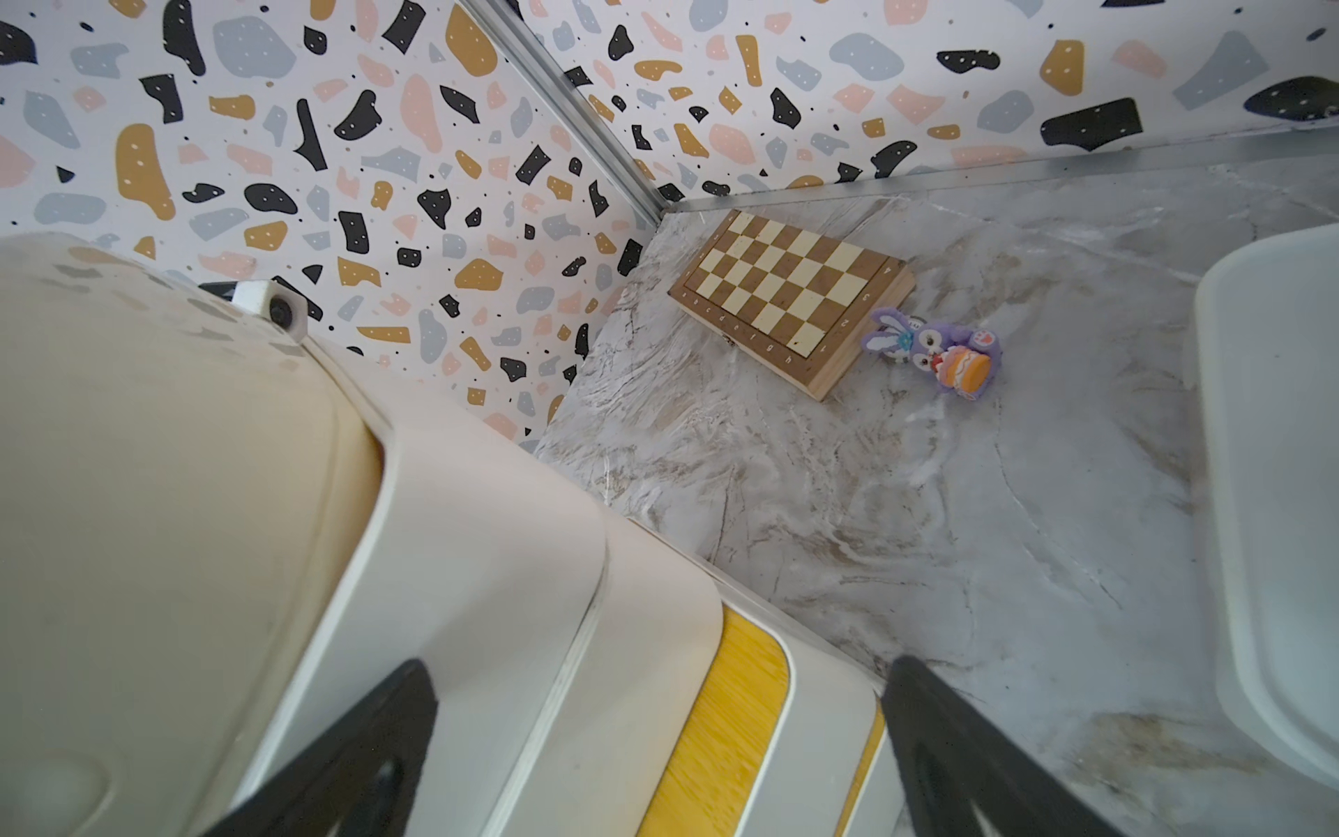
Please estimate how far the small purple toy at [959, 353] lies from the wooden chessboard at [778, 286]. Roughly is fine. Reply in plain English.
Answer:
They're about 180 mm apart.
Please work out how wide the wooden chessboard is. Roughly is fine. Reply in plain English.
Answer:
Around 123 mm, I'd say.
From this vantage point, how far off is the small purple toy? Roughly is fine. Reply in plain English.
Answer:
It's 304 mm away.
